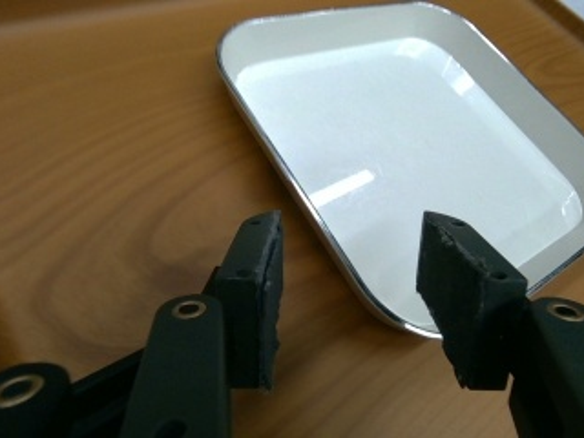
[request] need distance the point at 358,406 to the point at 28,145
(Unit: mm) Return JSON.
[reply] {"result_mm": 144}
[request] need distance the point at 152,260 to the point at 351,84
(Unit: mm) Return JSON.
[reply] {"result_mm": 129}
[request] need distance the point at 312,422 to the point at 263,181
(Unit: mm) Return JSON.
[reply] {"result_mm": 88}
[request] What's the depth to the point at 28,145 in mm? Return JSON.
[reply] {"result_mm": 146}
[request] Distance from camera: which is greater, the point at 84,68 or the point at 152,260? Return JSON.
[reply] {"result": "point at 84,68"}
